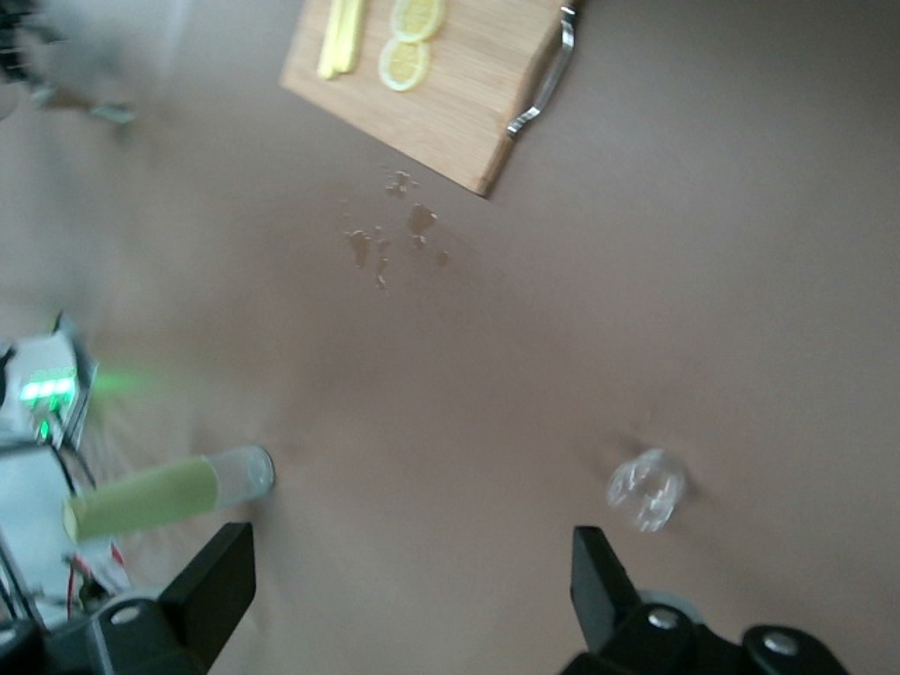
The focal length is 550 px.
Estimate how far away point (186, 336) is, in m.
0.855
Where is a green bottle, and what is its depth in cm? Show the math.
Pixel: (155, 497)
Endpoints: (65, 523), (273, 464)
Apparent size = √((273 - 65)² + (523 - 464)²) = 216 px
True size ≈ 24.3 cm
Depth = focal length × true size / apparent size = 550 × 24.3 / 216 = 61.9 cm
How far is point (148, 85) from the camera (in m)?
0.895
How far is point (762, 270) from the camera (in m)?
0.402
